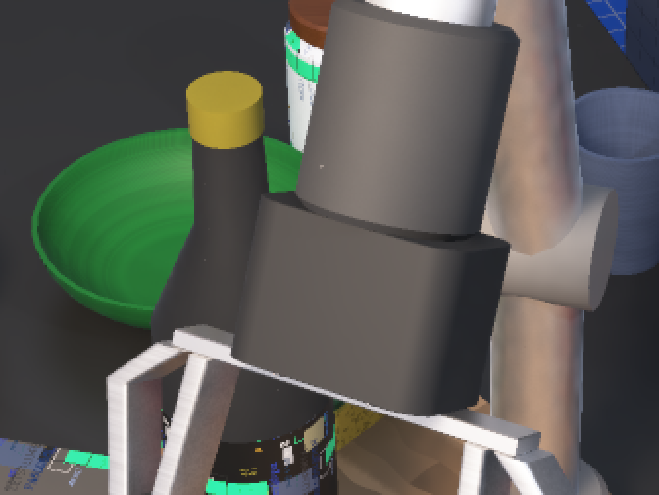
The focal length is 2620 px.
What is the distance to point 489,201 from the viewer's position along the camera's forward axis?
1106mm

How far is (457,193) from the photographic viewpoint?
2.678 ft

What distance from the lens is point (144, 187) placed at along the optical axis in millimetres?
1472

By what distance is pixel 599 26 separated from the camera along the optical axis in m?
1.621

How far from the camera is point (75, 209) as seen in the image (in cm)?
144.7
